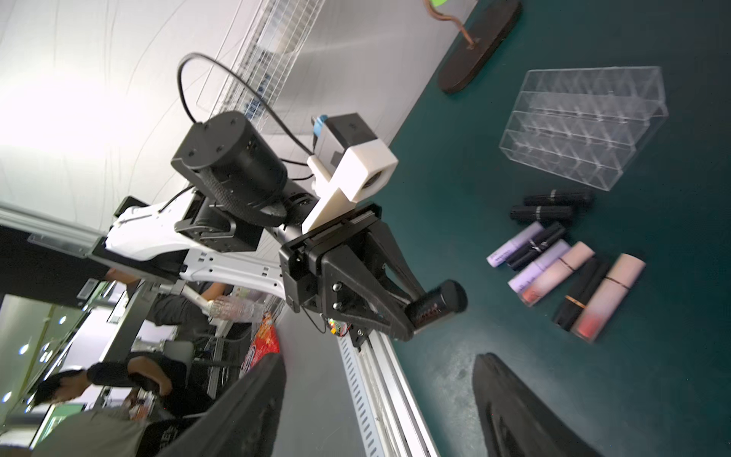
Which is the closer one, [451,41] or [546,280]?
[546,280]

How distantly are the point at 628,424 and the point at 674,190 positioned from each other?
220 millimetres

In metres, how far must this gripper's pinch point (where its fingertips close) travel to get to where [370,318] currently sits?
0.087

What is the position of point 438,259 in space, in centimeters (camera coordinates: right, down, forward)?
(11.8, 6.2, 46.0)

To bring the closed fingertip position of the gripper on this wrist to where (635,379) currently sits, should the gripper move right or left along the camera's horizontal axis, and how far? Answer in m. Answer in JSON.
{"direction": "right", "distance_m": 0.241}

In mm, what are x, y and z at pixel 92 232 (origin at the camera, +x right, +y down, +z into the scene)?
(-721, 23, 656)

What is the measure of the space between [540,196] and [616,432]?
0.805 ft

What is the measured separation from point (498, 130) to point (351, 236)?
40.4 cm

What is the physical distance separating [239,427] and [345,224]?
15.0 centimetres

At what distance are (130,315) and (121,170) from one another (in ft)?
1.731

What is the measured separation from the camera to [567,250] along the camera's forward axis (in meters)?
0.309

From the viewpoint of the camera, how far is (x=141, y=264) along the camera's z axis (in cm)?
39.7

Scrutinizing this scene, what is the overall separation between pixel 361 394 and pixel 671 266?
1.510 ft

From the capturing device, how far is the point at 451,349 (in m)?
0.378

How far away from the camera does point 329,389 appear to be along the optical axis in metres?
0.545

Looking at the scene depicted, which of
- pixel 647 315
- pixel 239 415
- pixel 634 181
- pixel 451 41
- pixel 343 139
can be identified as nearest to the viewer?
pixel 239 415

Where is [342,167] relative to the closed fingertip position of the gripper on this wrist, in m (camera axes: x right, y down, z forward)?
(-0.020, -0.083, 0.066)

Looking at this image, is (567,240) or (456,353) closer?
(567,240)

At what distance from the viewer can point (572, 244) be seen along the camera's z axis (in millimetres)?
316

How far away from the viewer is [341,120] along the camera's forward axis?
0.172 metres

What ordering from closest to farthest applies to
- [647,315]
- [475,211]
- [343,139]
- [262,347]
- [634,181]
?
[343,139]
[647,315]
[634,181]
[475,211]
[262,347]

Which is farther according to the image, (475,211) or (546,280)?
(475,211)

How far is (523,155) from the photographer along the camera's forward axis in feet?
1.350

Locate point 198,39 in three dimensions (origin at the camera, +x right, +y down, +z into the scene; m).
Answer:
(-0.369, -0.359, 0.539)

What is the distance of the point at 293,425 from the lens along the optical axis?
1.953 ft

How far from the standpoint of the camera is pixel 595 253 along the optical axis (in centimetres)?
29.5

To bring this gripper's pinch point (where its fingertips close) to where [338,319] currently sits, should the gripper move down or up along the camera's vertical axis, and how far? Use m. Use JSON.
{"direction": "down", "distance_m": 0.019}
